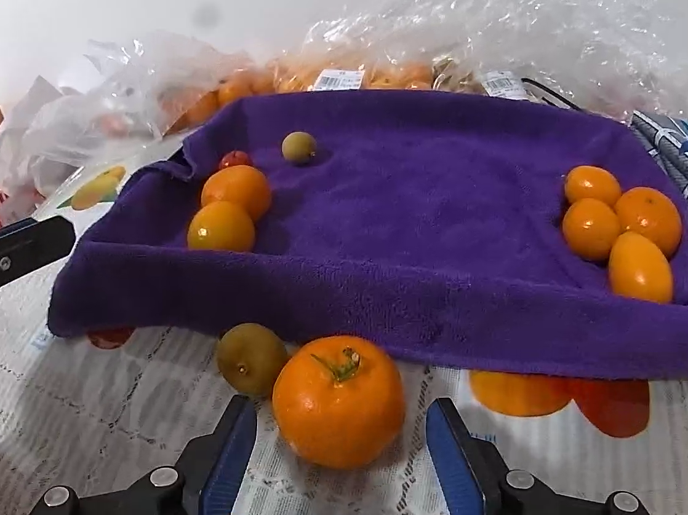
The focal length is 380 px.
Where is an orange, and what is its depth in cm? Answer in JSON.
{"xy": [338, 399], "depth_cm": 10.2}
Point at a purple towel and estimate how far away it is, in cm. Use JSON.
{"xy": [416, 238], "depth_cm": 18.7}
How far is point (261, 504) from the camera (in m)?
0.12
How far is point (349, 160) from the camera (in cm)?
24.9
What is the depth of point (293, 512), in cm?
11.2
